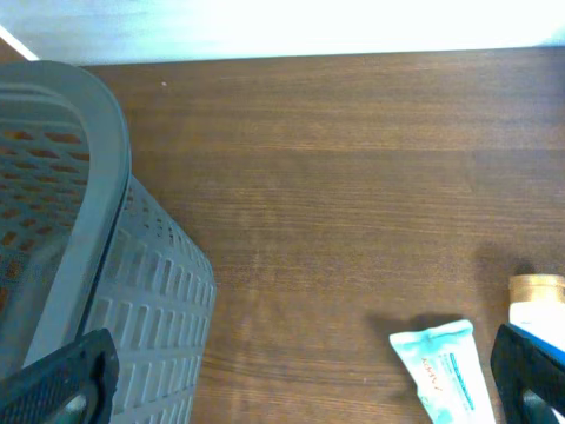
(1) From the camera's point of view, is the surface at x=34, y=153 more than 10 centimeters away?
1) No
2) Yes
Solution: 2
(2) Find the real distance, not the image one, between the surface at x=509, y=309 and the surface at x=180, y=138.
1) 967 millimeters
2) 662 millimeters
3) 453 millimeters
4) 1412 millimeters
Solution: 3
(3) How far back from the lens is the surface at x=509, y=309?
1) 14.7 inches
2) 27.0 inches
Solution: 1
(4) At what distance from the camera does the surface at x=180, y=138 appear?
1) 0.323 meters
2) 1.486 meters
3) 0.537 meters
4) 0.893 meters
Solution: 3
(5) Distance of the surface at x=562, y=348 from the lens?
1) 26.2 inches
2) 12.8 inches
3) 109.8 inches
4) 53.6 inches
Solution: 2
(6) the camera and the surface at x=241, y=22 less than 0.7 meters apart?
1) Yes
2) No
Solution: 1
